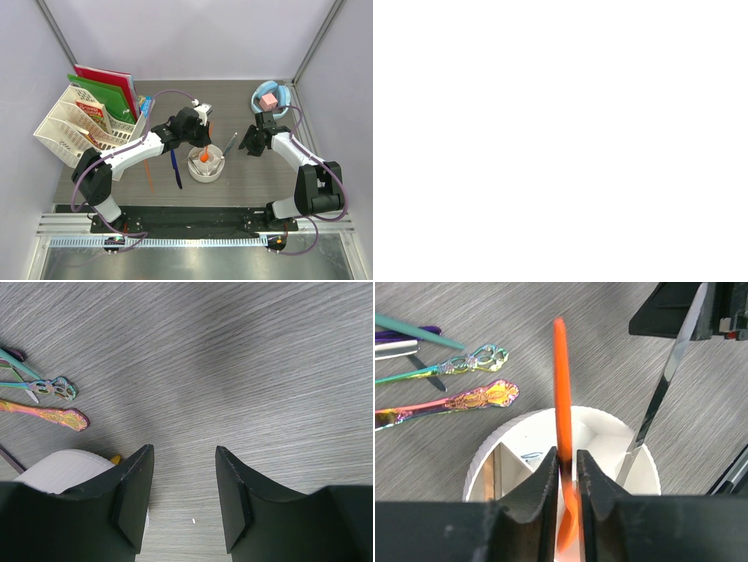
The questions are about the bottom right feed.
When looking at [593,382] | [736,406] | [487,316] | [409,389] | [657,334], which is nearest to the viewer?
[657,334]

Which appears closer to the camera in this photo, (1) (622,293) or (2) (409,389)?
(2) (409,389)

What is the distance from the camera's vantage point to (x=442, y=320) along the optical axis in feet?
0.871

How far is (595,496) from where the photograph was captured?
0.086 metres

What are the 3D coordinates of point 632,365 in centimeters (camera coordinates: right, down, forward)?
(8.1, -6.5, 33.1)

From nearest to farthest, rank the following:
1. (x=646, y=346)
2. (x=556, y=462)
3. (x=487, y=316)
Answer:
(x=556, y=462)
(x=487, y=316)
(x=646, y=346)

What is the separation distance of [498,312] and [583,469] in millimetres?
219

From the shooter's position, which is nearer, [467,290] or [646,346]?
[467,290]

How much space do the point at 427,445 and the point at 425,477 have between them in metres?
0.028

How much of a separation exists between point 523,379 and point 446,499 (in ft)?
0.432

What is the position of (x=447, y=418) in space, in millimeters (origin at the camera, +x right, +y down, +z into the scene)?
(-102, -3, 268)

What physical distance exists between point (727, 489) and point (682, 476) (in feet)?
0.266

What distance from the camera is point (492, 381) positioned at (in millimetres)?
280

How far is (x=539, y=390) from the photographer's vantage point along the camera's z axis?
0.295 m

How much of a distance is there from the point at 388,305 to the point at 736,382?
1.356ft

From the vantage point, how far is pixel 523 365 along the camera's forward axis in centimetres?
29.0

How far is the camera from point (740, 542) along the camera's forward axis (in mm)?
30

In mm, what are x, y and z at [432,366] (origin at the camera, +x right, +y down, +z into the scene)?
(-113, -50, 262)

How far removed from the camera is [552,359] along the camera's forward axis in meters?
0.299

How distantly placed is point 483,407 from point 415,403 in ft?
0.188

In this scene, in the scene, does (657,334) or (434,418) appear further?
(434,418)

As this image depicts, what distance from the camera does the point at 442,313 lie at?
265mm

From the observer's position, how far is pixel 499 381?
278 mm
